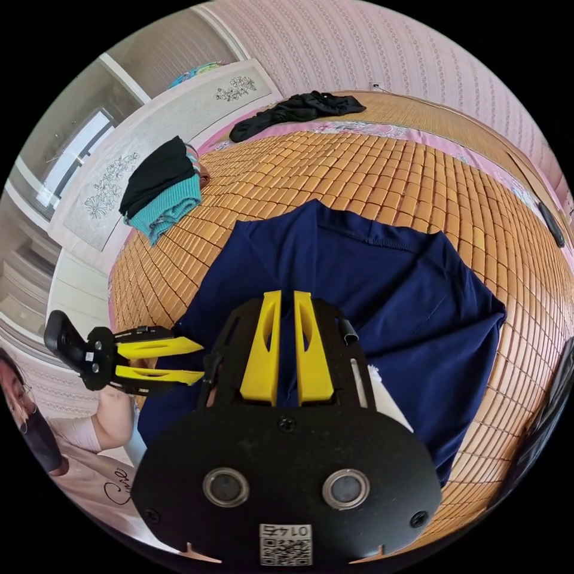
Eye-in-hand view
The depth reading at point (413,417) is 100 mm.
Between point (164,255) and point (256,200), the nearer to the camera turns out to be point (256,200).
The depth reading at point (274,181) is 303 mm.
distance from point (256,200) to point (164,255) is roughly 274 mm
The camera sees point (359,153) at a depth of 258 mm.
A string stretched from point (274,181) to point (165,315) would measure 341 mm.
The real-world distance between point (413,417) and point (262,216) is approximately 335 mm.
